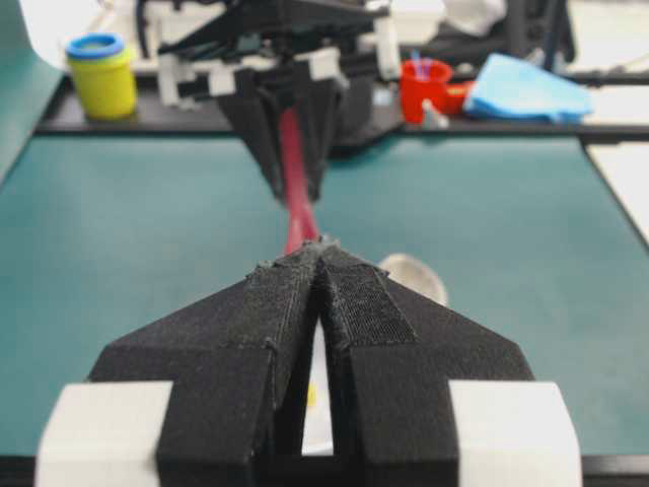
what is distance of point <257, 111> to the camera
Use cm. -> 31.5 cm
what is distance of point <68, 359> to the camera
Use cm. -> 45.5 cm
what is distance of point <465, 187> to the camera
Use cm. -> 64.6 cm
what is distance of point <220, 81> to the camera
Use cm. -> 32.0 cm
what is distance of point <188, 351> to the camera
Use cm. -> 6.3 cm
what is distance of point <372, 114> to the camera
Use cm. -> 73.7 cm
